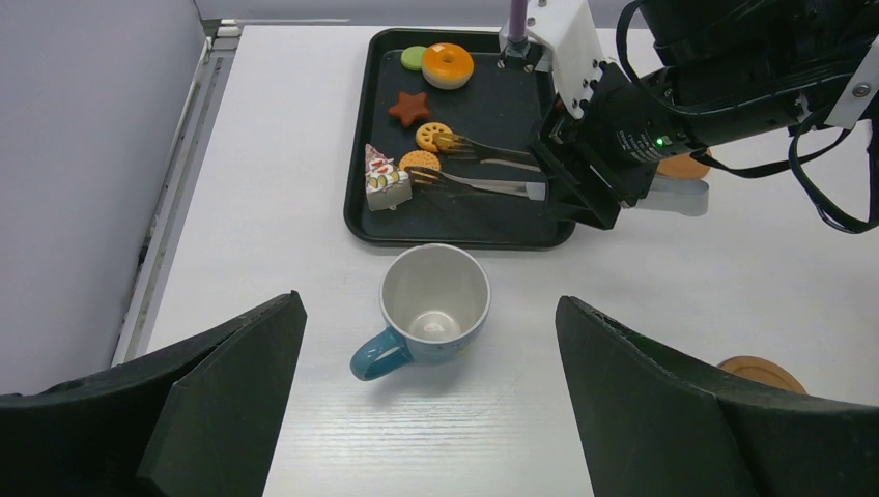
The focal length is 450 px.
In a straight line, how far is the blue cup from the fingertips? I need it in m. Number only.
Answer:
0.253
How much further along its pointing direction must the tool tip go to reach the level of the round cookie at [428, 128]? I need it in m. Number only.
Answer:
0.372
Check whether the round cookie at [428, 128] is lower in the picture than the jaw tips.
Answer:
no
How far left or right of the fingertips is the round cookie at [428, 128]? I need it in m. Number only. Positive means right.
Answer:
-0.020
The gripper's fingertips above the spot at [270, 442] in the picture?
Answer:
yes
